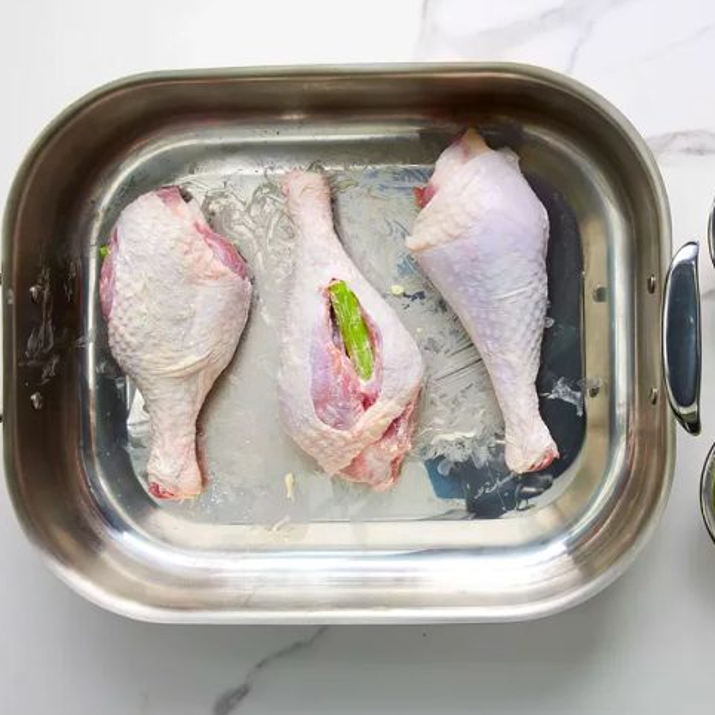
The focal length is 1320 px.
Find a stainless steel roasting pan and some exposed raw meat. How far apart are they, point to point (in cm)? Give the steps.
Stainless steel roasting pan: pixel (255, 468), depth: about 89.3 cm
Exposed raw meat: pixel (493, 276), depth: about 84.7 cm
Difference in the image plane: about 20.5 cm
Depth difference = 89.3 - 84.7 = 4.6 cm
Distance = sqrt(difference in the image plane^2 + depth difference^2) = sqrt(20.5^2 + 4.6^2) = 21.0 cm
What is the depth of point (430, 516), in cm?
88.9
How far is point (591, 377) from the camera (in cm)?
89.0
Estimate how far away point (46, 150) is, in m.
0.84
